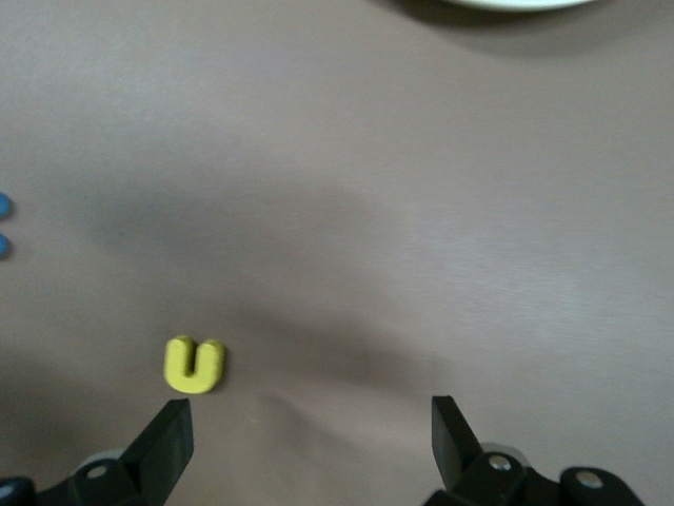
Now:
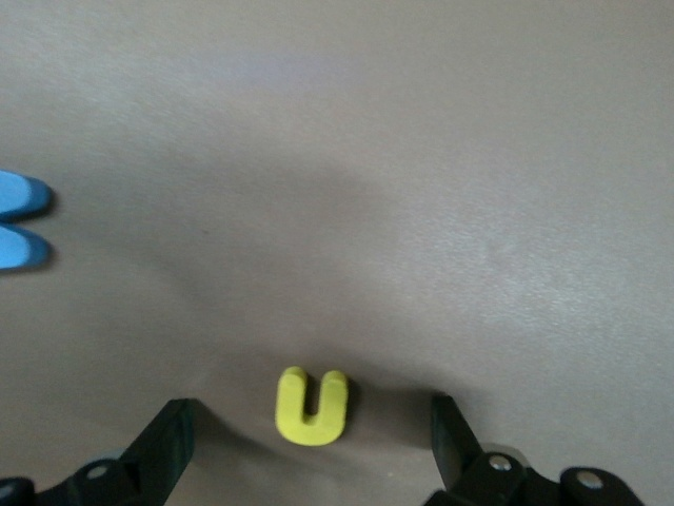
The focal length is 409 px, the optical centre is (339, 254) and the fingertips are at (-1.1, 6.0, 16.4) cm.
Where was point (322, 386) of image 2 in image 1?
[200, 349]
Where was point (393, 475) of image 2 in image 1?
[256, 422]
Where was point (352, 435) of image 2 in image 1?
[223, 387]
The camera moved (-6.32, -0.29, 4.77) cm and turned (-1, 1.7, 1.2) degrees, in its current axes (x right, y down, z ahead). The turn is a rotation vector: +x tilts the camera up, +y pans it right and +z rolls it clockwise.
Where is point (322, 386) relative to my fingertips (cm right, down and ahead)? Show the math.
Same point in image 1: (200, 349)
Lens distortion: small
With the camera's turn undone = (200, 349) rotated by (1, -1.7, -1.2) degrees = (189, 345)
Parallax in x = 189 − 322 = -133 px
Pixels from centre = 189 − 339 = -150 px
Depth = (focal length × move right − pixels from centre × move ahead) / parallax = (409 × (-6.32) − (-150) × 4.77) / (-133) = (-2584.88 − (-715.5)) / (-133) = -1869.38 / (-133) = 14.1 cm
Right of the camera = (x − centre x) × depth / focal length = (322 − 339) × 14.1 / 409 = -0.6 cm
Down from the camera = (y − centre y) × depth / focal length = (386 − 254) × 14.1 / 409 = 4.6 cm
From the fingertips = (right, down, depth) − fingertips = (-0.6, 4.6, 14.1) − (-1.1, 6.0, 16.4) = (0.5, -1.4, -2.3) cm
Between the fingers? maybe
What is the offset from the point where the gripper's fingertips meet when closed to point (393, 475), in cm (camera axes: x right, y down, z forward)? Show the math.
Same point in image 1: (256, 422)
Lens distortion: small
With the camera's turn undone = (256, 422) rotated by (1, -1.7, -1.2) degrees = (247, 417)
Parallax in x = 247 − 393 = -146 px
Pixels from centre = 247 − 339 = -92 px
Depth = (focal length × move right − pixels from centre × move ahead) / parallax = (409 × (-6.32) − (-92) × 4.77) / (-146) = (-2584.88 − (-438.84)) / (-146) = -2146.04 / (-146) = 14.7 cm
Right of the camera = (x − centre x) × depth / focal length = (393 − 339) × 14.7 / 409 = 1.9 cm
Down from the camera = (y − centre y) × depth / focal length = (475 − 254) × 14.7 / 409 = 7.9 cm
From the fingertips = (right, down, depth) − fingertips = (1.9, 7.9, 14.7) − (-1.1, 6.0, 16.4) = (3.0, 1.9, -1.7) cm
Between the fingers? no
